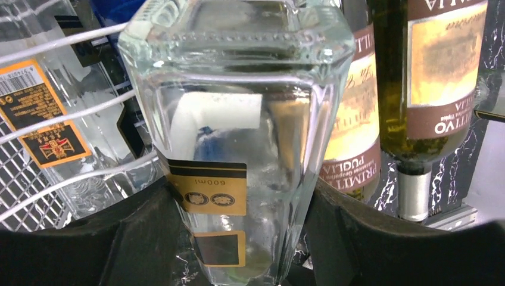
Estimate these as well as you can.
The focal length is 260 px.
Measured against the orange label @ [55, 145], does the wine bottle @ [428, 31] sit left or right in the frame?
Right.
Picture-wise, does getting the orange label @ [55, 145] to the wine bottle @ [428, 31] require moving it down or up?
Up.
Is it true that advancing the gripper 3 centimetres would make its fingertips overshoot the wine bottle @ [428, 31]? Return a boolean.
False
